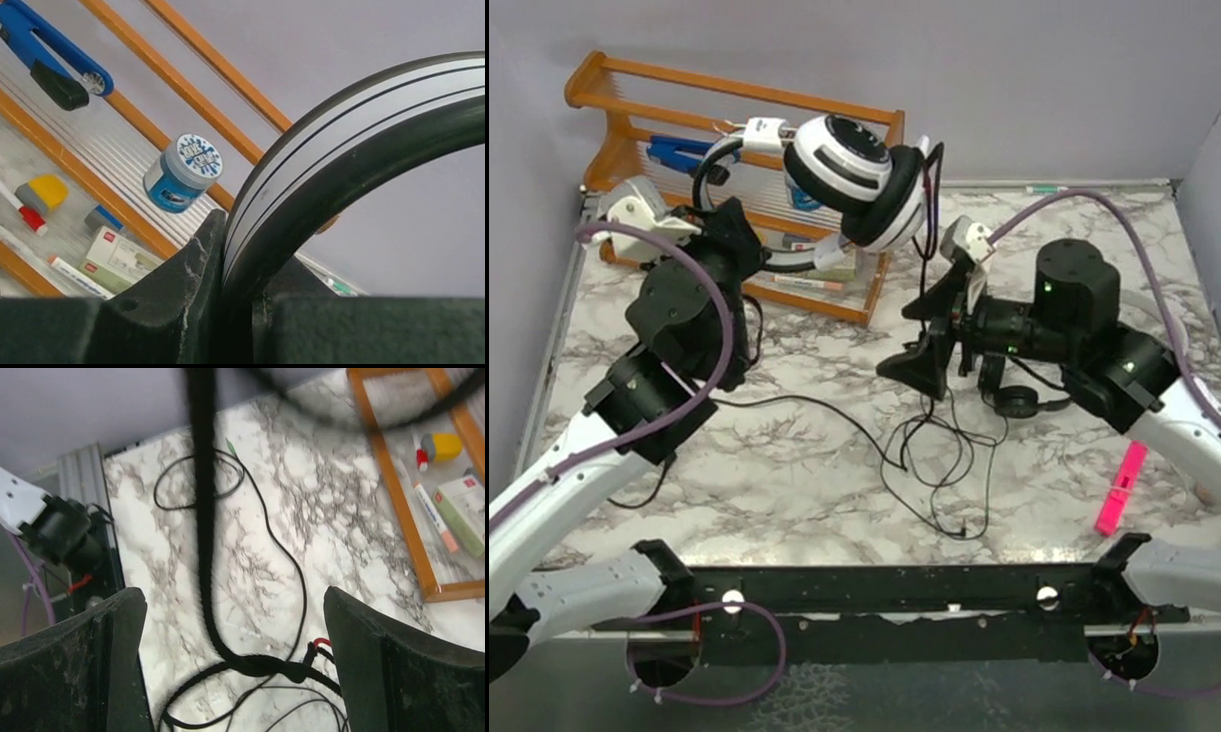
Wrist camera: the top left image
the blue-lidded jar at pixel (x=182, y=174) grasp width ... 6.1 cm
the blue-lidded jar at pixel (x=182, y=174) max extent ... 9.1 cm
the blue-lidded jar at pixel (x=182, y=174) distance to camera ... 46.6 cm
